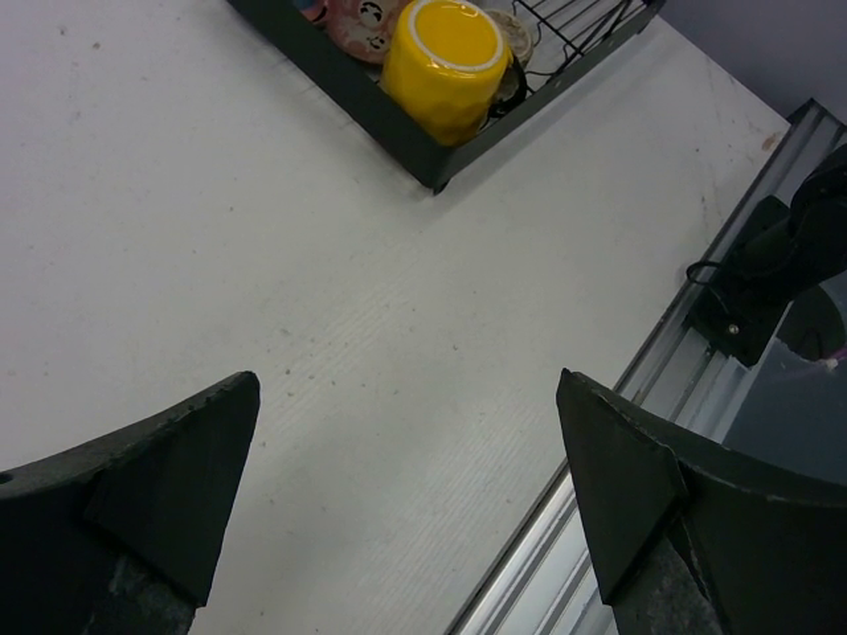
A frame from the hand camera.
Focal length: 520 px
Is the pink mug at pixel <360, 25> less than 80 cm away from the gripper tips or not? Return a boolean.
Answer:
true
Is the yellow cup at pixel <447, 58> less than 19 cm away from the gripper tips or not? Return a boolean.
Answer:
false
